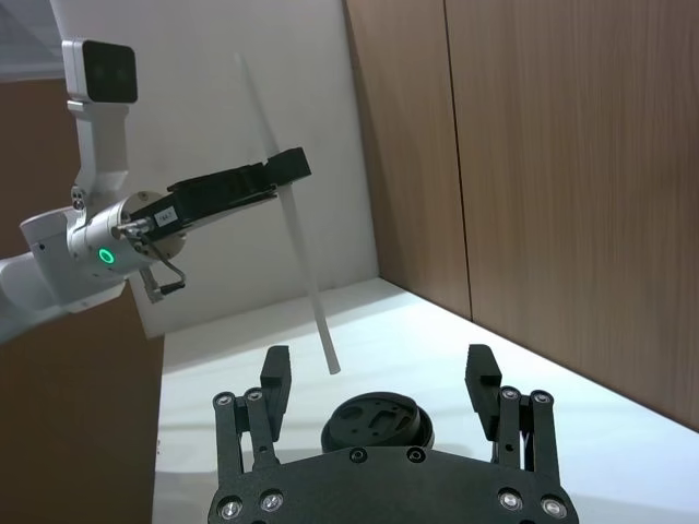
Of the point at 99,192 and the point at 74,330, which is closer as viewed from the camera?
the point at 99,192

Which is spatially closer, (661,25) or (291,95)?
(661,25)

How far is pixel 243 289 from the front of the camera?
97.2 cm

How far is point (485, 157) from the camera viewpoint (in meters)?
0.616

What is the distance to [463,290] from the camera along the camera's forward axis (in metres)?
0.747

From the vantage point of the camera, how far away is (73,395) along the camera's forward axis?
2.747 ft

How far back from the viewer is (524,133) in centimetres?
53.4

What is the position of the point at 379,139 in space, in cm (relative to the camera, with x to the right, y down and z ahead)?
(6.0, -26.3, 91.6)

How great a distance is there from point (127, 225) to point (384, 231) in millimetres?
737

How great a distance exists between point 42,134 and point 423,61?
2.170 ft

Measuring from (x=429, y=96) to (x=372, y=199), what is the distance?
34.8 cm

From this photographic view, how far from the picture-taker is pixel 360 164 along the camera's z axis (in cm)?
101.9

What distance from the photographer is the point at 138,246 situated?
0.317m

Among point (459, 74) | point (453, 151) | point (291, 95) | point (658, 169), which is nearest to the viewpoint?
point (658, 169)

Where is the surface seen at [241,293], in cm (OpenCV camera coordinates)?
(-24.8, 7.0, 97.2)

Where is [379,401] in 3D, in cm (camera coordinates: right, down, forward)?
(2.3, 11.3, 34.9)

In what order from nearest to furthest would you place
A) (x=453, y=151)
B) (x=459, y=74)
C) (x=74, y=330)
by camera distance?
(x=459, y=74) → (x=453, y=151) → (x=74, y=330)

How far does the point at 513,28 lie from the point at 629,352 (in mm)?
397

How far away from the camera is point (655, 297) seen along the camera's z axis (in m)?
0.425

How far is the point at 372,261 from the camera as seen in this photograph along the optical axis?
1.088 metres

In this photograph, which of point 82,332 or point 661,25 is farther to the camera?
point 82,332

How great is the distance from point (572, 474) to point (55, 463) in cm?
94.0

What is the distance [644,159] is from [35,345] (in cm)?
98.2
